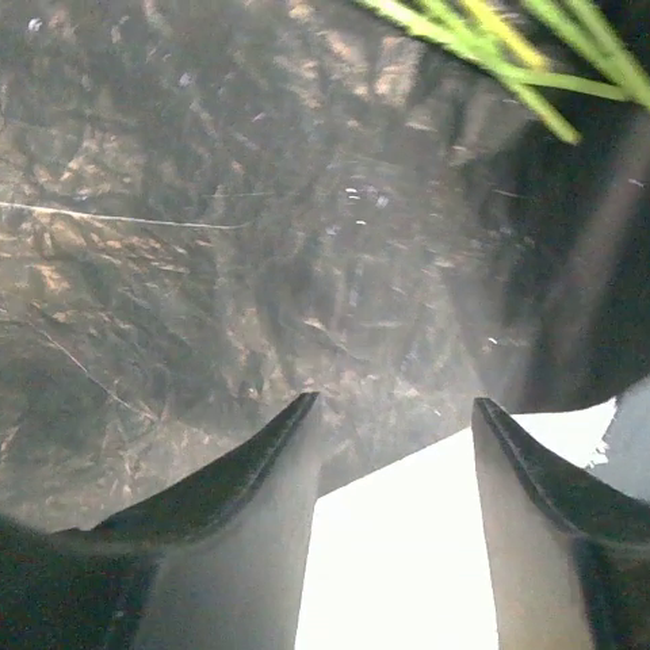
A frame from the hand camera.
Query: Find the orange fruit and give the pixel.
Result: No orange fruit in view, so I can't say.
